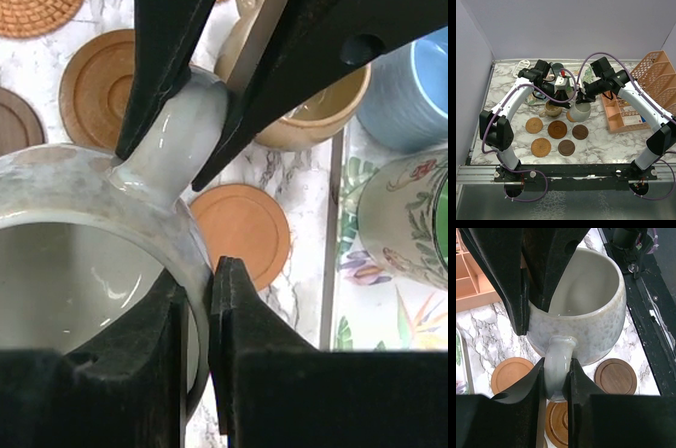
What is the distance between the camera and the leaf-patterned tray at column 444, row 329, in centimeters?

40.8

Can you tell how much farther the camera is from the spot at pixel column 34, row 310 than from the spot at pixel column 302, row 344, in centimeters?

8.5

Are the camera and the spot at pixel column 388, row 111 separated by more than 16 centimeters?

Yes.

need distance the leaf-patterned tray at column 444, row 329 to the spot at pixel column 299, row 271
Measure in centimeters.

13.9

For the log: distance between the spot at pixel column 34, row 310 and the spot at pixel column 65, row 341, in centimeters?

1.5

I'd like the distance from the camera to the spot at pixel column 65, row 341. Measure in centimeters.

17.0

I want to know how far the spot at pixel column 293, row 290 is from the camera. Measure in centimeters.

39.2

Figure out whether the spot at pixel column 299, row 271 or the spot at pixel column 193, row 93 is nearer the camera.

spot at pixel column 193, row 93

